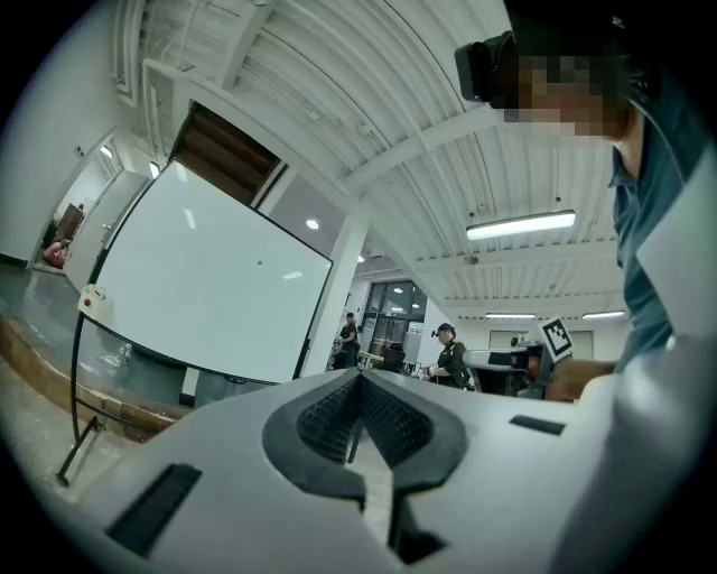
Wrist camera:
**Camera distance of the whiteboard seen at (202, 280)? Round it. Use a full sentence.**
The estimated depth of the whiteboard seen at (202, 280) from the camera is 66 centimetres.

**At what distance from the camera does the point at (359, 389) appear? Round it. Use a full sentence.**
The point at (359, 389) is at a depth of 10 centimetres.

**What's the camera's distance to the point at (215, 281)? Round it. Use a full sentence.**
The depth at the point at (215, 281) is 71 centimetres.

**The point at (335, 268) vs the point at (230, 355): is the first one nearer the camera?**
no

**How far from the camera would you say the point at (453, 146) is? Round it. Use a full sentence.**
Seen from the camera, the point at (453, 146) lies at a depth of 110 centimetres.

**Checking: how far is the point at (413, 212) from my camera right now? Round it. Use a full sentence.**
In this image, the depth of the point at (413, 212) is roughly 191 centimetres.

